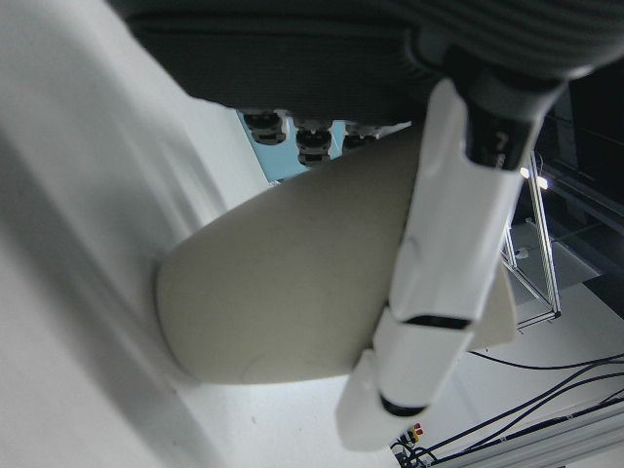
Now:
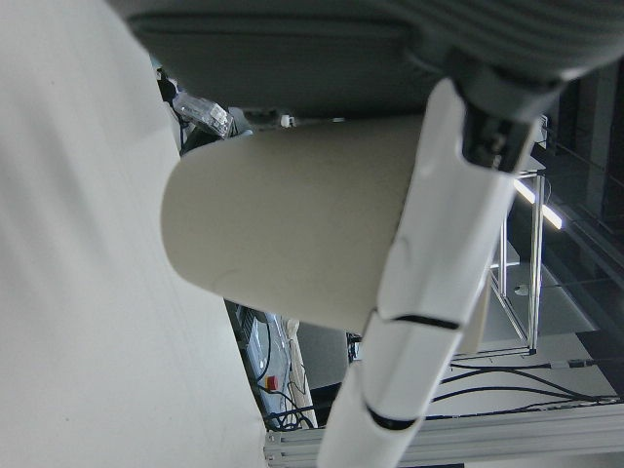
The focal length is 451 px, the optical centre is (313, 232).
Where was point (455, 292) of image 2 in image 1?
moved
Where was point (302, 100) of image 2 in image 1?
on the gripper
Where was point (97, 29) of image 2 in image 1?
[253, 182]
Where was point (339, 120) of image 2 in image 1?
moved
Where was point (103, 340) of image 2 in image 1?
[349, 459]
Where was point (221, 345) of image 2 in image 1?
hidden
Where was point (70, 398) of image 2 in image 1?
out of view
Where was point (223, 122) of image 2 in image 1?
hidden
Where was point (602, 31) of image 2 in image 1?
on the gripper
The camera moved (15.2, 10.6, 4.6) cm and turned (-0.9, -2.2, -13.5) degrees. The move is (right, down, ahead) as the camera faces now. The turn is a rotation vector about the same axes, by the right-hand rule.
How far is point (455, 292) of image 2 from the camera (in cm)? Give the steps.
In image 1: it moved, so can't triangulate
Estimated depth ≈ 8.3 cm
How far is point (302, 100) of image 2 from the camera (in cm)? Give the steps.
In image 1: it moves with the camera, so can't triangulate
Estimated depth ≈ 9.3 cm
